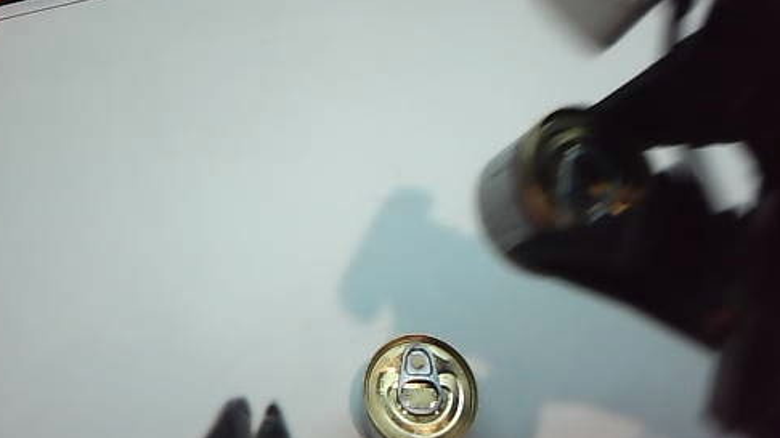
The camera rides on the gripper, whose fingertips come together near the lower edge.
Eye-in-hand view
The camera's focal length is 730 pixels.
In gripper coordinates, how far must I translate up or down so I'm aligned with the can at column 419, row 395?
Down: 0.166 m.
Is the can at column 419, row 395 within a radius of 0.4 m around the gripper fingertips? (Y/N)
Y.
